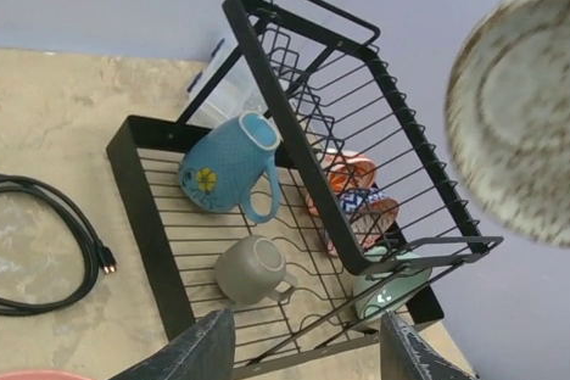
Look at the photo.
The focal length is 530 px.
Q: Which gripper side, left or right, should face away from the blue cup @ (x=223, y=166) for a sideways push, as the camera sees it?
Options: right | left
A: right
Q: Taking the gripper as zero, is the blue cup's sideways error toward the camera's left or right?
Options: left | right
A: left
